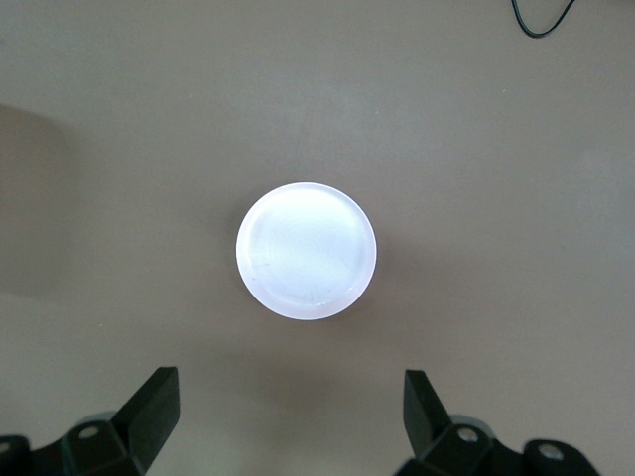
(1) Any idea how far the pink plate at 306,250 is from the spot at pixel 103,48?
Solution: They're about 36.8 centimeters apart.
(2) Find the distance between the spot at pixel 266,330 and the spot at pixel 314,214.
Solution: Estimated: 18.1 centimeters.
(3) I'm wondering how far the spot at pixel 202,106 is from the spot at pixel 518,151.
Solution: It comes to 41.0 centimeters.
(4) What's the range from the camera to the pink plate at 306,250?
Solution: It's roughly 52.1 centimeters from the lens.
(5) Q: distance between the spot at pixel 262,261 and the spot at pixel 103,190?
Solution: I'd say 23.7 centimeters.
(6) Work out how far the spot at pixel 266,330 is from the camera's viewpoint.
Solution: Roughly 54.7 centimeters.
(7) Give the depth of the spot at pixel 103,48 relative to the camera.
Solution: Its depth is about 48.6 centimeters.
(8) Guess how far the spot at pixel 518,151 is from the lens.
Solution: Maybe 48.9 centimeters.
